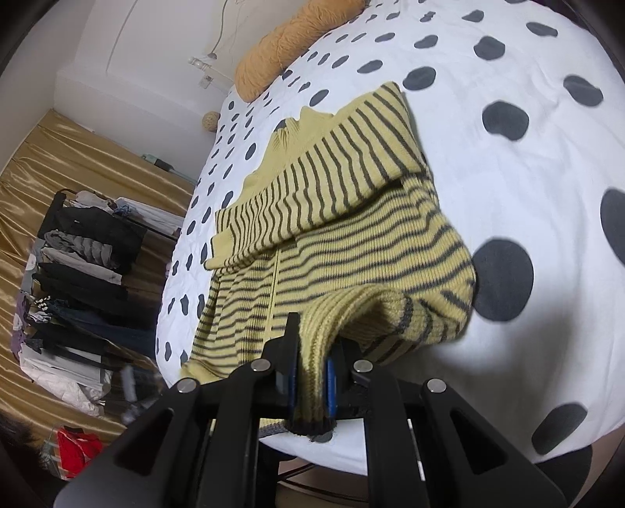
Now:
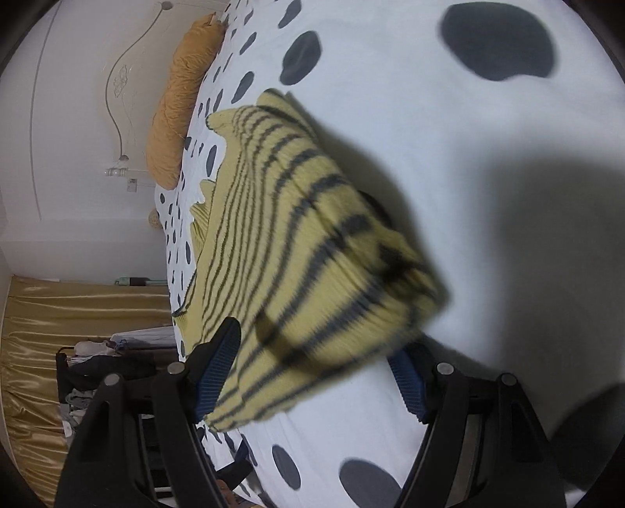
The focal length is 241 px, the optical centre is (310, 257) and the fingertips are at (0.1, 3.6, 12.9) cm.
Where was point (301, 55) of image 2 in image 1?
[421, 77]
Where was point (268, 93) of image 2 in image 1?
[390, 84]
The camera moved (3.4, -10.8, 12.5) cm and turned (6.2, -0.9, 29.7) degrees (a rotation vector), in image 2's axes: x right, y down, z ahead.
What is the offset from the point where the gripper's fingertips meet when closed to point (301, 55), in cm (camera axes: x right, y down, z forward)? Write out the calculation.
Same point in image 1: (421, 77)
Lens distortion: too large to triangulate
Estimated depth ≈ 17.5 cm
Right of the camera ≈ -0.9 cm
Down from the camera ≈ -19.9 cm
From the fingertips = (right, down, depth) - fingertips = (-0.9, -19.9, 17.5) - (0.1, 3.6, 12.9) = (-1.0, -23.5, 4.6) cm
Between the fingers? no
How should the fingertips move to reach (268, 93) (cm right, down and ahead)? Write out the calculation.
Same point in image 1: (390, 84)
Lens distortion: too large to triangulate
Estimated depth ≈ 17.9 cm
Right of the camera ≈ -3.8 cm
Down from the camera ≈ -14.8 cm
From the fingertips = (right, down, depth) - fingertips = (-3.8, -14.8, 17.9) - (0.1, 3.6, 12.9) = (-3.9, -18.4, 5.0) cm
Between the fingers? no
